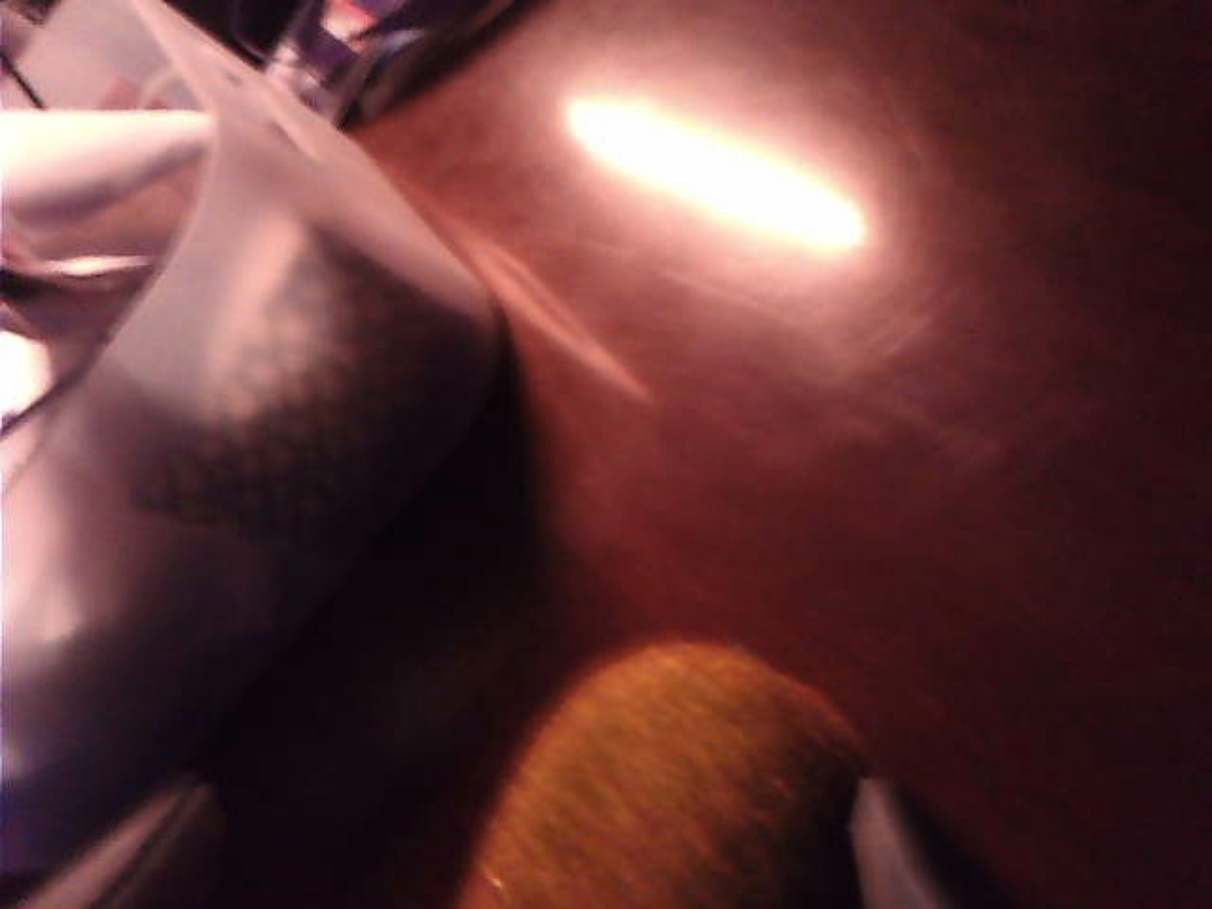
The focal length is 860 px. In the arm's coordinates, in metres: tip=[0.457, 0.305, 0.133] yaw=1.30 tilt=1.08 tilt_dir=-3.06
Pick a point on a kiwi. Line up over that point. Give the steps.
Kiwi: at (663, 777)
Where the gripper would land: (647, 797)
Error right in the image ≈ 0.001 m
Error up in the image ≈ 0.002 m
Image right, in the arm's axes = (cos(yaw), sin(yaw)) = (cos(1.30), sin(1.30)) = (0.267, 0.964)
Image up, in the arm's axes = (-sin(yaw), cos(yaw)) = (-0.964, 0.267)
Move = error right * image right + error up * image up = 0.001 * (0.267, 0.964) + 0.002 * (-0.964, 0.267) = (-0.002, 0.001) m
Goal = tip + move = (0.457, 0.305) + (-0.002, 0.001) = (0.455, 0.306) m
Length of the move = sqrt((-0.002)^2 + 0.001^2) = 0.002 m
Lined up before moving (within 0.02 m)? 0.002 < 0.02, so yes
